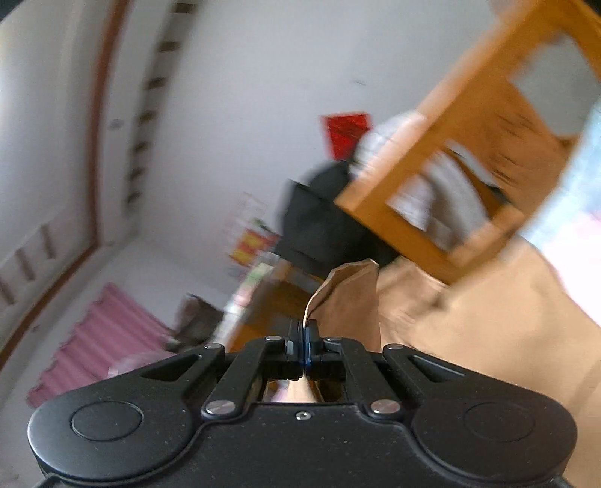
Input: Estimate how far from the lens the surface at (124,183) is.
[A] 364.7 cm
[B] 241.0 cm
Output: [B] 241.0 cm
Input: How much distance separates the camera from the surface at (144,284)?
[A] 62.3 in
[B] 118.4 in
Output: [B] 118.4 in
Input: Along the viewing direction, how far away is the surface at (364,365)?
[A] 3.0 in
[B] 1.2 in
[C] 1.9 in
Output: [A] 3.0 in
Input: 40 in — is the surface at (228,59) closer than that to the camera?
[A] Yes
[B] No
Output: [B] No
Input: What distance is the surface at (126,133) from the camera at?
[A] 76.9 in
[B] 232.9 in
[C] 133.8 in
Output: [A] 76.9 in
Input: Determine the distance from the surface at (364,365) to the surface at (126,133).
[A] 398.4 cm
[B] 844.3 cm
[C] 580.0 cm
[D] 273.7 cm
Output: [D] 273.7 cm
